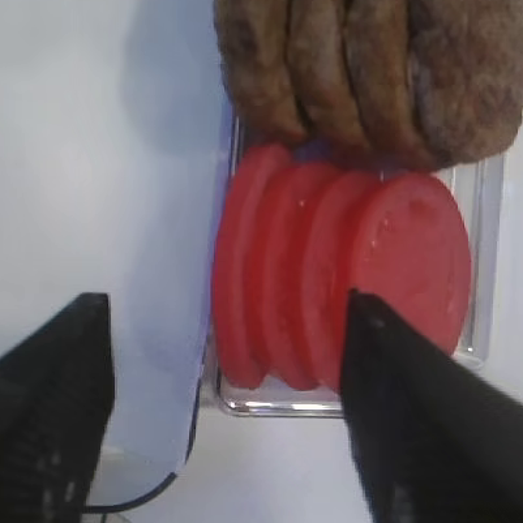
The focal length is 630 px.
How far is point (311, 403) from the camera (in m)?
0.22
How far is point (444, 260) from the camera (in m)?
0.25
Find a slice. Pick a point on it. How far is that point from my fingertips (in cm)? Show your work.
Where the fingertips would meet: pixel (230, 387), depth ≈ 11.9 cm
Slice: pixel (264, 162), depth ≈ 20.3 cm
Forward = object depth − fingertip depth = 20.3 − 11.9 = 8.4 cm
Right of the fingertips ≈ 1.0 cm
Down from the fingertips ≈ -4.9 cm
Distance = √(forward² + right² + down²) = √(8.4² + 1.0² + (-4.9)²) = 9.8 cm
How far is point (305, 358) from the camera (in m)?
0.21
